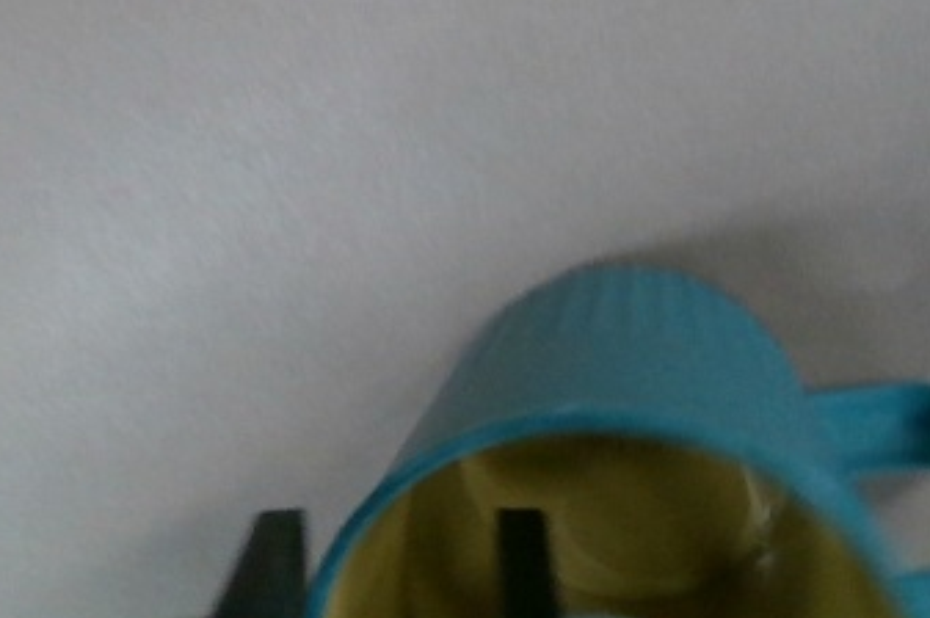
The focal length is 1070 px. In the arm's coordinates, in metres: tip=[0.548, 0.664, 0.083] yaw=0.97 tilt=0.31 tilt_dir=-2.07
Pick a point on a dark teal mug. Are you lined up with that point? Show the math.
Dark teal mug: at (641, 577)
Where the gripper would land: (397, 566)
Offset right in the image ≈ 0.028 m
Offset up in the image ≈ -0.037 m
Image right, in the arm's axes = (cos(yaw), sin(yaw)) = (cos(0.97), sin(0.97)) = (0.565, 0.825)
Image up, in the arm's axes = (-sin(yaw), cos(yaw)) = (-0.825, 0.565)
Move = offset right × image right + offset up × image up = 0.028 × (0.565, 0.825) + (-0.037) × (-0.825, 0.565) = (0.046, 0.002) m
Target = tip + move = (0.548, 0.664) + (0.046, 0.002) = (0.594, 0.666) m
Length of the move = √(0.046² + 0.002²) = 0.046 m
Lined up (within 0.02 m)? 0.046 ≥ 0.02, so no
